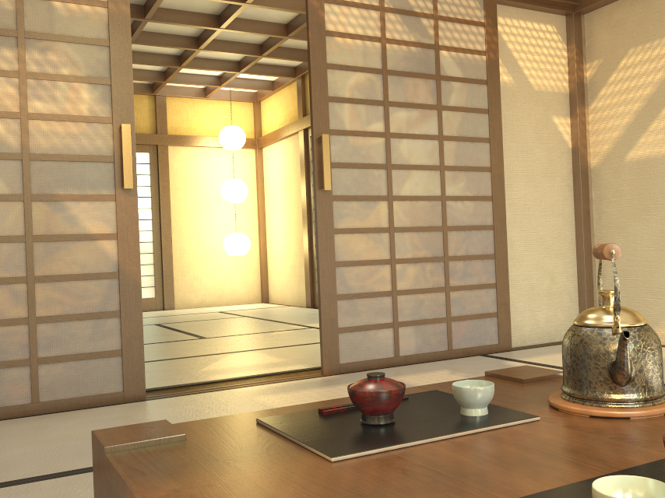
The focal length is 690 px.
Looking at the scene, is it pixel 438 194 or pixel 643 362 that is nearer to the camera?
pixel 643 362

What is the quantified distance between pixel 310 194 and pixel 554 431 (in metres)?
7.58

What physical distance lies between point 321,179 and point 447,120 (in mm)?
938

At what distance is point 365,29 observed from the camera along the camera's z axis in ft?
12.7

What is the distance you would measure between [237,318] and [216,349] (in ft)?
8.32

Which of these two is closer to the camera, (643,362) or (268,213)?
(643,362)

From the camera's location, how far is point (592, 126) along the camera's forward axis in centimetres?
470

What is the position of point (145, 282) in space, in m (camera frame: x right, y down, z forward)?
(-2.49, 0.44, 9.24)

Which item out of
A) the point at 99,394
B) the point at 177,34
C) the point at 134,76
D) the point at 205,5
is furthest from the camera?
the point at 134,76

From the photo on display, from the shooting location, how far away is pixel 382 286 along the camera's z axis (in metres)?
3.89

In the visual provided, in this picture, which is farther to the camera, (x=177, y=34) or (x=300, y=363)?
(x=177, y=34)

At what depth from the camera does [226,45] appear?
24.8 ft

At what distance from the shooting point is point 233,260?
32.1ft

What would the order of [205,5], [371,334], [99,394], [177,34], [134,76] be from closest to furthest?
[99,394] → [371,334] → [205,5] → [177,34] → [134,76]

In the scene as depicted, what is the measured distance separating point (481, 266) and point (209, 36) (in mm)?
4234

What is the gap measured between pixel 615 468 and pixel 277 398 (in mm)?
2336

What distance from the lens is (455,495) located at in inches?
32.6

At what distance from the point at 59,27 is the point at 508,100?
8.96 ft

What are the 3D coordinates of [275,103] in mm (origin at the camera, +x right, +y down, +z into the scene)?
(-784, -2003, 9493)

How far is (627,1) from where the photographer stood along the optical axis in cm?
442

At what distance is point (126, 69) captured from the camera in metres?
3.26

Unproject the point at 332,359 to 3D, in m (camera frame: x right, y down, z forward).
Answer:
(0.00, 0.59, 3.72)

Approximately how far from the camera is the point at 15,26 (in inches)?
120
